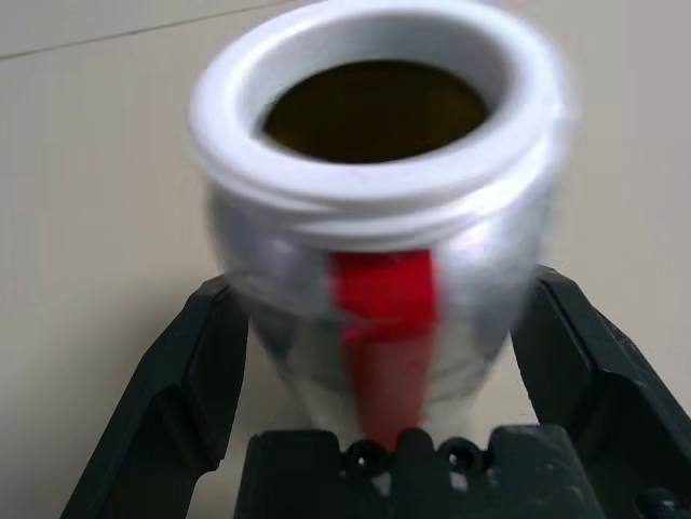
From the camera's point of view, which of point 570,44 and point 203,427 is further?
point 570,44

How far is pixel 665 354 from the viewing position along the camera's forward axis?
0.484 feet

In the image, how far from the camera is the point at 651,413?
6.8 centimetres

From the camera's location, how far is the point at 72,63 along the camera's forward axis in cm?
29.5

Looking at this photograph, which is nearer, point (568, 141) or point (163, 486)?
point (163, 486)

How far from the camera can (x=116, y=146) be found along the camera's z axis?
0.234 meters

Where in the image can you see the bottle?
(378, 228)

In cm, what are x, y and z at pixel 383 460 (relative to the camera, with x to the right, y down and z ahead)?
(0.5, 2.9, 6.2)

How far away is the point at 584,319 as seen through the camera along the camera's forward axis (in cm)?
8.7

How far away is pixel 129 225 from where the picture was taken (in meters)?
0.197

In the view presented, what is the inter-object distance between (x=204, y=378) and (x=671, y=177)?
0.727 feet

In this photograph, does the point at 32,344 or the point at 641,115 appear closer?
the point at 32,344

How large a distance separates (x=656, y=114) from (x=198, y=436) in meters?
0.265

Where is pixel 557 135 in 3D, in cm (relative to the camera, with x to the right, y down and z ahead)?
(10.6, -6.4, 21.4)

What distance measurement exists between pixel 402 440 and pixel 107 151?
0.236 m

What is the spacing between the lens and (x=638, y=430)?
2.79 inches

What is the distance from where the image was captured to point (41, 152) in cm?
23.5

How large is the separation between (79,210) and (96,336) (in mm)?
77
